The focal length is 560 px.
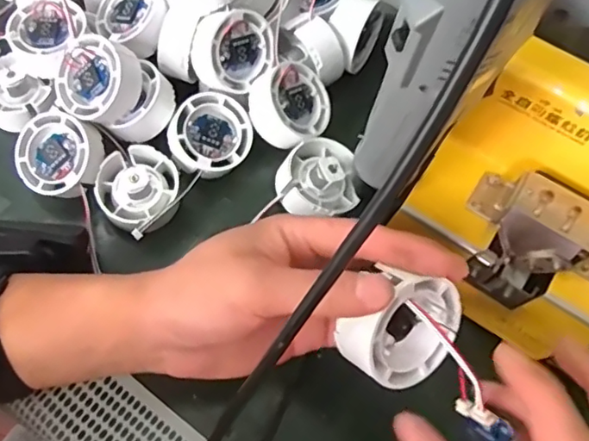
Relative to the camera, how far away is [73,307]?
0.864 ft

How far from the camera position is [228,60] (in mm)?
364

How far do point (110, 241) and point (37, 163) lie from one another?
2.79 inches

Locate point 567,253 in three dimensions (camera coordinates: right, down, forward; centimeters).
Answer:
(13.4, 1.6, 30.3)

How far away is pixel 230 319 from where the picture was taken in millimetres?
235

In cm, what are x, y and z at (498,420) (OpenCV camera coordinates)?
(8.6, 8.8, 26.1)

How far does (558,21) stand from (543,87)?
0.292 ft

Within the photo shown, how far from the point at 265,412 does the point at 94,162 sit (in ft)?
0.622

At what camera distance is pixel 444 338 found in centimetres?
27.1

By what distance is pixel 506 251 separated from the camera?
313 mm

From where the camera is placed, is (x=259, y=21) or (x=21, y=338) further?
(x=259, y=21)

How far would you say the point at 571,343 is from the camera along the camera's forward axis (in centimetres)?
24.9

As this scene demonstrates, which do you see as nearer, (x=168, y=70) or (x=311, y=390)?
(x=311, y=390)

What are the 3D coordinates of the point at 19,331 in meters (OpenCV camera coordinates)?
(-0.136, 0.055, 0.258)

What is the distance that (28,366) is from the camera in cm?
25.9

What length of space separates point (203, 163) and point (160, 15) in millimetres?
106

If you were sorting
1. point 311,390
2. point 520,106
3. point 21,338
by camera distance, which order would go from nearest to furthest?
point 21,338
point 520,106
point 311,390

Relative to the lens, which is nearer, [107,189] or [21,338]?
[21,338]

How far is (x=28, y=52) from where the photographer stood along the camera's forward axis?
349 millimetres

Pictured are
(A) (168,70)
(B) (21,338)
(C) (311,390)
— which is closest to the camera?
(B) (21,338)

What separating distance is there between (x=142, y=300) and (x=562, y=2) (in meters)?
0.275

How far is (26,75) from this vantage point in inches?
14.33

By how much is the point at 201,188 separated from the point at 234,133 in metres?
0.044
